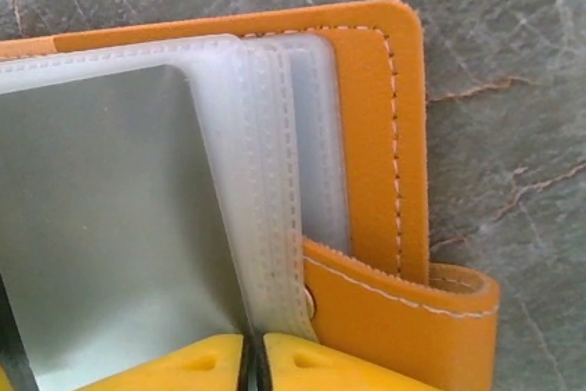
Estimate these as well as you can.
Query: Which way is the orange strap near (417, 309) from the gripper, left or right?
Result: Right
